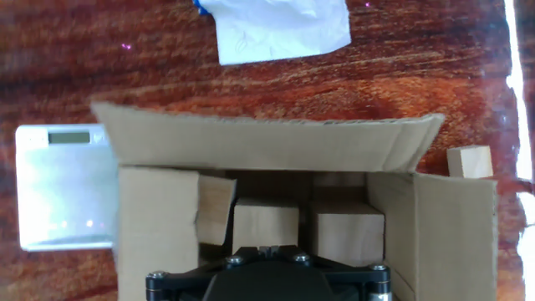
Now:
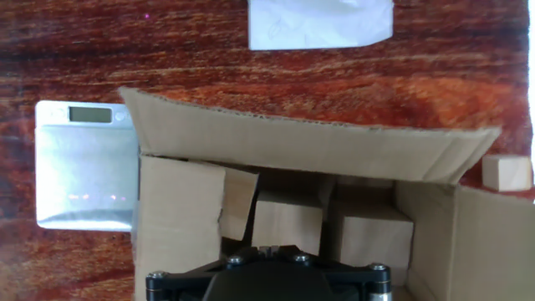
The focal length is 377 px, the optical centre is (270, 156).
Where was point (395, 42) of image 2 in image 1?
[355, 47]
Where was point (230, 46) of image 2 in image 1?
[200, 63]
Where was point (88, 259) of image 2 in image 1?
[73, 277]
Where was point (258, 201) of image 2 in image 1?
[236, 206]
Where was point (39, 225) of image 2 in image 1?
[23, 247]
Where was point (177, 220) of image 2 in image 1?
[155, 226]
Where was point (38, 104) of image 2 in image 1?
[17, 130]
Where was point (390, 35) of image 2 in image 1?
[350, 41]
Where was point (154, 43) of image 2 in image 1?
[127, 65]
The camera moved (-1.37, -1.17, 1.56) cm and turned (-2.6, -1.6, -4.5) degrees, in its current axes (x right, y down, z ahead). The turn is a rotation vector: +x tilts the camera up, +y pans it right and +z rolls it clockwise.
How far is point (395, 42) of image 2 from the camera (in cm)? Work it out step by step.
In image 1: (355, 47)
Lens distortion: small
Without the rotation = (355, 47) rotated by (2.6, 1.6, 4.5) degrees = (377, 35)
Shift in x = 377 − 395 = -18 px
Pixels from centre = 377 − 270 = 107 px
Depth = (focal length × move right − pixels from centre × move ahead) ÷ shift = (377 × (-1.37) − 107 × 1.56) ÷ (-18) = (-516.49 − 166.92) ÷ (-18) = -683.41 ÷ (-18) = 38.0 cm
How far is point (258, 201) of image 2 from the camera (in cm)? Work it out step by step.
In image 1: (236, 206)
Lens distortion: small
Without the rotation = (236, 206) rotated by (2.6, 1.6, 4.5) degrees = (244, 186)
Shift in y = 186 − 201 = -15 px
Pixels from centre = 186 − 156 = 30 px
Depth = (focal length × move down − pixels from centre × move ahead) ÷ shift = (377 × (-1.17) − 30 × 1.56) ÷ (-15) = (-441.09 − 46.8) ÷ (-15) = -487.89 ÷ (-15) = 32.5 cm
